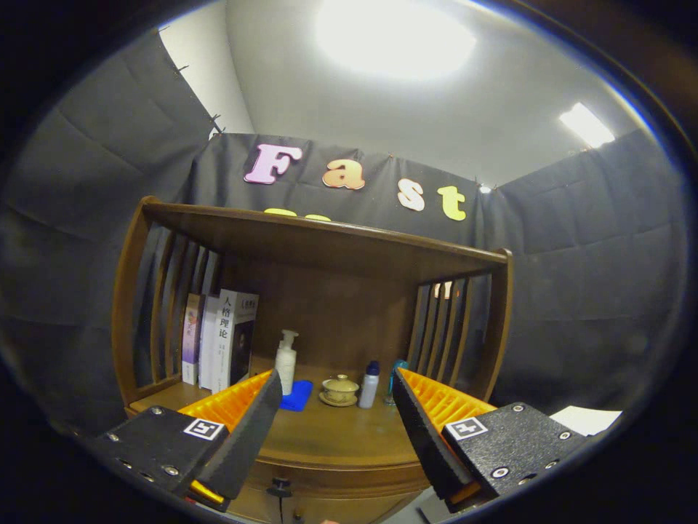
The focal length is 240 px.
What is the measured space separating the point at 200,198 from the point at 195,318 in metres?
0.890

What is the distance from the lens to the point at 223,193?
1.054 m

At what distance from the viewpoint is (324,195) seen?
3.976ft

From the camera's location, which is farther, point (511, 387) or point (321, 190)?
point (321, 190)

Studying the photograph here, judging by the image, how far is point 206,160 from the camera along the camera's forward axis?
3.382 feet

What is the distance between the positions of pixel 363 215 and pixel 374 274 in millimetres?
724

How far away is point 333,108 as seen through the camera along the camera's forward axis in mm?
1842

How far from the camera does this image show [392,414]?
41.4cm

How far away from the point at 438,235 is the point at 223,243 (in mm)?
1128

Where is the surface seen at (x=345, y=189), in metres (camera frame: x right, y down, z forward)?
(-0.014, -0.453, 1.245)

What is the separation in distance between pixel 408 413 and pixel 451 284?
427 mm

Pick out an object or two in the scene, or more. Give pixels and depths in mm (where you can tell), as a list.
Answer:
- drawer (330, 486)
- saucer (338, 402): 433 mm
- countertop (330, 440): 289 mm
- small dark knob (280, 485)

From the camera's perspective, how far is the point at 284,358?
450 millimetres

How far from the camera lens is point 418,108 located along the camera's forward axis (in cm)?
161.5

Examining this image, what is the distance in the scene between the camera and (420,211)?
128.5cm

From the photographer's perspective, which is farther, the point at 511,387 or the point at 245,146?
the point at 245,146

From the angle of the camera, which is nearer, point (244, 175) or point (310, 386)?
point (310, 386)

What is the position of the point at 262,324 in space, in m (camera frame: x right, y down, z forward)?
(-0.218, 0.183, 0.559)
